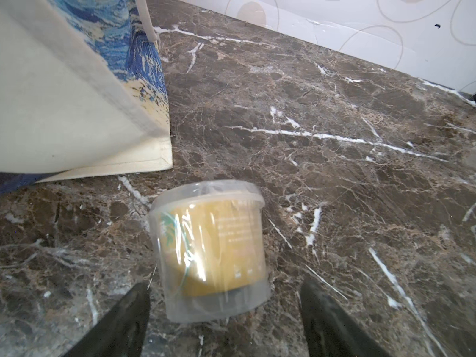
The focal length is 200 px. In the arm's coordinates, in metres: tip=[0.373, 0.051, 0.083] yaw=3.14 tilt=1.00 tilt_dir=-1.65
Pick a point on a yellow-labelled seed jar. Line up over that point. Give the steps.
Yellow-labelled seed jar: at (204, 218)
Going straight down, the gripper lands at: (223, 292)
Error right in the picture ≈ -0.012 m
Error up in the picture ≈ 0.032 m
Picture right, in the arm's axes = (cos(yaw), sin(yaw)) = (cos(3.14), sin(3.14)) = (-1.000, 0.002)
Picture up, in the arm's axes = (-sin(yaw), cos(yaw)) = (-0.002, -1.000)
Move = error right × picture right + error up × picture up = -0.012 × (-1.000, 0.002) + 0.032 × (-0.002, -1.000) = (0.012, -0.032) m
Target = tip + move = (0.373, 0.051) + (0.012, -0.032) = (0.385, 0.019) m
Distance to move = √(0.012² + (-0.032)²) = 0.034 m
Already lined up (within 0.02 m)? 0.034 ≥ 0.02, so no
